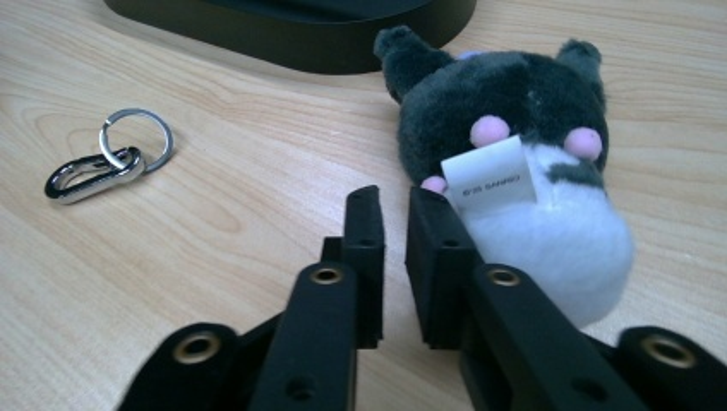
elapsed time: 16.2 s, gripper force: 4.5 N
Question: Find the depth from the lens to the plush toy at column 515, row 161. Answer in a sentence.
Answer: The camera sees the plush toy at column 515, row 161 at a depth of 0.081 m.

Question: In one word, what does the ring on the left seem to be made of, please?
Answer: Metal

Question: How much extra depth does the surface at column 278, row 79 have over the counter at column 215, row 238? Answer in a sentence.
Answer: Measured from the camera, the surface at column 278, row 79 sits behind the counter at column 215, row 238 by 0.052 m.

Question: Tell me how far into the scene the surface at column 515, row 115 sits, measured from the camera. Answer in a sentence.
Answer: Along the camera's viewing axis, the surface at column 515, row 115 is 0.110 m out.

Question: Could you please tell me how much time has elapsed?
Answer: The elapsed time is 16.2 s.

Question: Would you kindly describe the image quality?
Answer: Fairly bright, slightly soft

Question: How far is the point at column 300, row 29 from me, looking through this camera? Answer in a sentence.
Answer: From where the picture was taken, the point at column 300, row 29 is about 0.183 m away.

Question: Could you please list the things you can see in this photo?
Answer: A plush toy with a tag, a metal ring with a clip, a dark rounded object and a black gripper are on or above a wood-grain surface.

